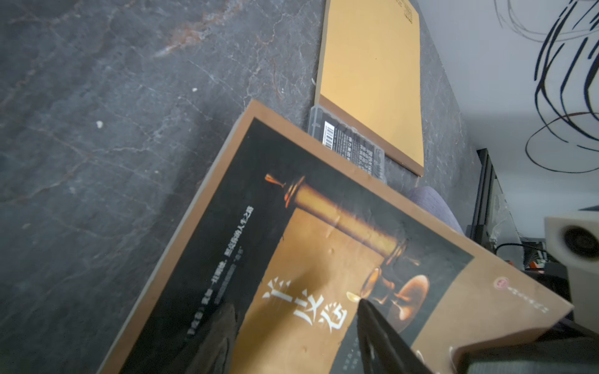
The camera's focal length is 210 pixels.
What's the planar correction from the current tool axis to the dark brown scroll book?
Answer: Left by 0 mm, up by 26 mm
The dark brown scroll book — how far ahead of the fingertips along the approach axis?
Answer: 13 mm
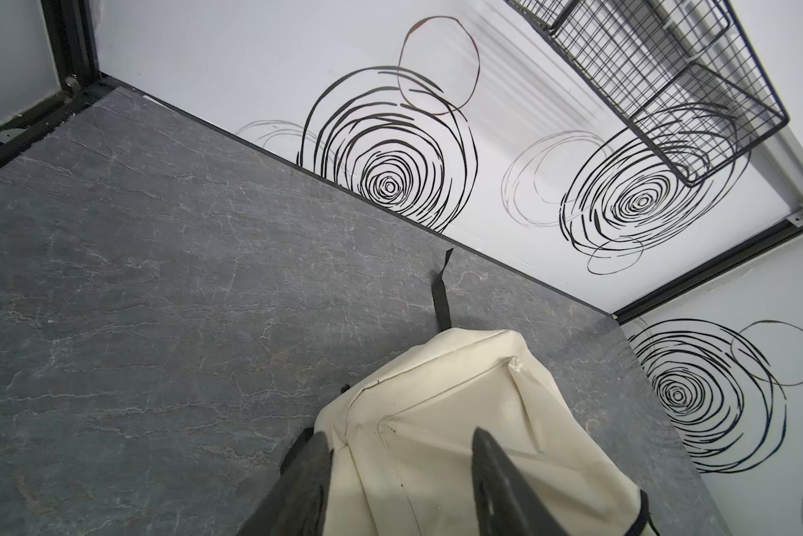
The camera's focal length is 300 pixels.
The black strap @ 440,295 — how far ahead of the fingertips along the approach axis?
Answer: 353 mm
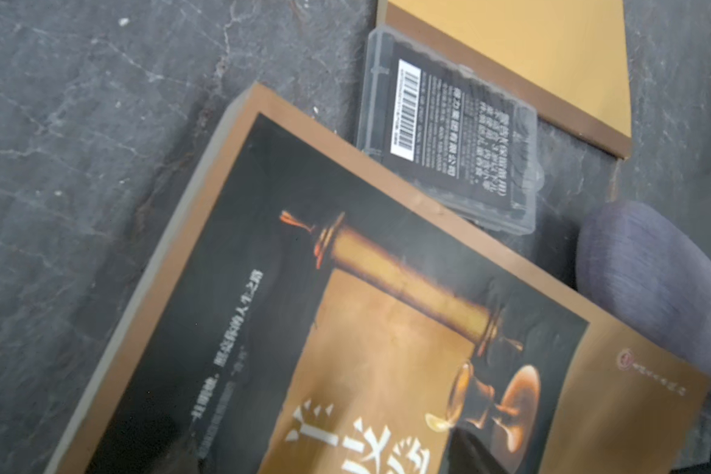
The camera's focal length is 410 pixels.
The brown book @ 336,325 — how far ahead of the fingertips along the approach axis?
Answer: 27 mm
